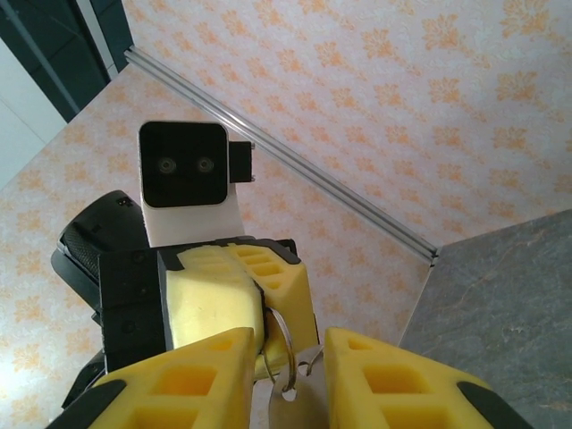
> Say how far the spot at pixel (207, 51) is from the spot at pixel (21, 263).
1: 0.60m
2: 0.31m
1: 0.60m
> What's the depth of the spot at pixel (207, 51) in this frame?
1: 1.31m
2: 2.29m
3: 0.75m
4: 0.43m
3: 0.75m
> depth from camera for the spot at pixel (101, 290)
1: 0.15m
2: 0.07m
1: 0.15m
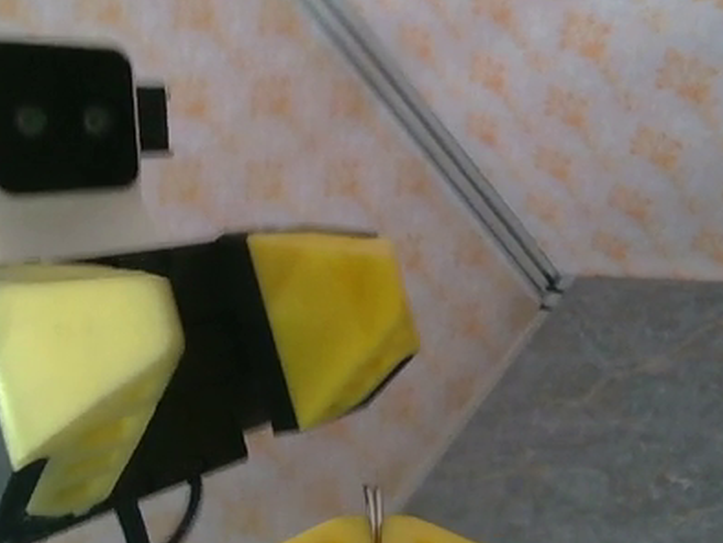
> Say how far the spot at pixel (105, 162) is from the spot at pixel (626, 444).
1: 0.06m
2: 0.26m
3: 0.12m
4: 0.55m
4: 0.55m
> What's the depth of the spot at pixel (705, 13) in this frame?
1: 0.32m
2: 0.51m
2: 0.51m
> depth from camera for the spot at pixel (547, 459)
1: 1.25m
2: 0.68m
2: 0.68m
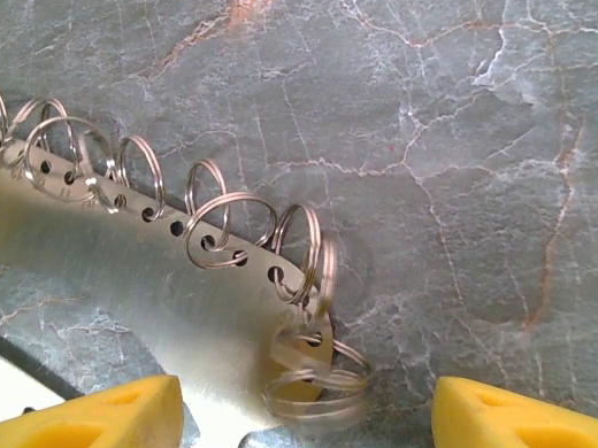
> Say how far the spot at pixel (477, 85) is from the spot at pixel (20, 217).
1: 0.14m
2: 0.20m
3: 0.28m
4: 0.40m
1: 0.14m
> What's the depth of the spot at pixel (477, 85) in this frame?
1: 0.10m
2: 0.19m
1: 0.10m
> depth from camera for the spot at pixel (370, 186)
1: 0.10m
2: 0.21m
1: 0.10m
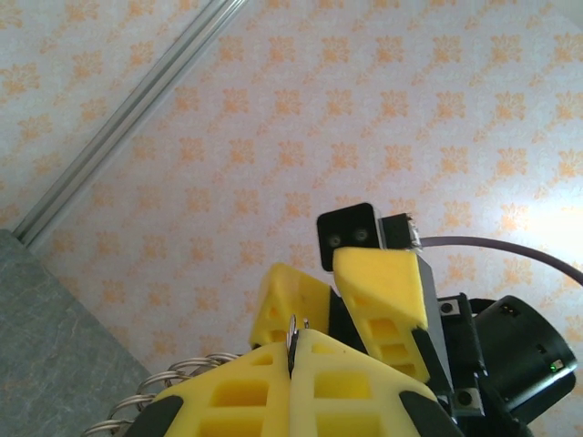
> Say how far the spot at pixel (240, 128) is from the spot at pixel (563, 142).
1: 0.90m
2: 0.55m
2: 0.55m
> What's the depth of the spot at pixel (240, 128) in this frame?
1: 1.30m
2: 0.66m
2: 0.66m
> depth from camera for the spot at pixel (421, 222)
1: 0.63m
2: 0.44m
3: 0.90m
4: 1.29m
1: 0.63m
